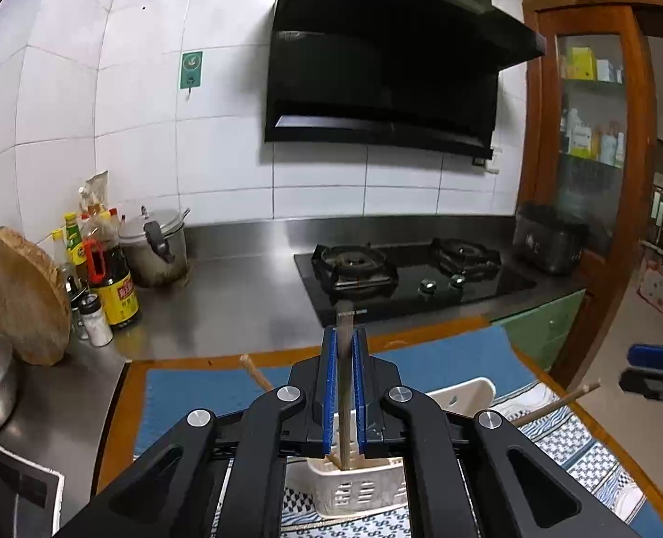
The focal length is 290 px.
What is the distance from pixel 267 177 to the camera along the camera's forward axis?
0.917 meters

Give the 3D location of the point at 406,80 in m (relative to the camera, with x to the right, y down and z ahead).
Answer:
(0.246, -0.634, 0.802)

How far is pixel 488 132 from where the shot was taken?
0.960 meters

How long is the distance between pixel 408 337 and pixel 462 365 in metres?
0.145

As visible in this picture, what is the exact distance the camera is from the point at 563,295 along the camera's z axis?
0.808 metres

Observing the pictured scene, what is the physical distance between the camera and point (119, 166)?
748 mm

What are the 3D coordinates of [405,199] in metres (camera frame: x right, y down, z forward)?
(0.283, -0.270, 1.078)

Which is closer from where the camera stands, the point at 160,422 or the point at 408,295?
the point at 160,422

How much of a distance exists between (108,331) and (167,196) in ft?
1.683

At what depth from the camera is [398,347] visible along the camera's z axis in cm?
54.5

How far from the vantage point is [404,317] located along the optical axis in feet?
2.193

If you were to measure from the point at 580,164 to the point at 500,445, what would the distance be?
4.736ft

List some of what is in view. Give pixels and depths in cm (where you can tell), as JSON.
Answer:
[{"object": "patterned cloth", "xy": [572, 449]}, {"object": "white slotted utensil basket", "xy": [365, 491], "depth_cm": 20.7}]

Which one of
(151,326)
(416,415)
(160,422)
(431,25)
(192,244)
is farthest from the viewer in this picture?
(192,244)

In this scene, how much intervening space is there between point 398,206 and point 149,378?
990 millimetres

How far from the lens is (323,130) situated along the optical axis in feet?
2.764

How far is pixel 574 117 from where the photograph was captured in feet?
2.745

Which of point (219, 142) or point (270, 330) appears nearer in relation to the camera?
point (270, 330)
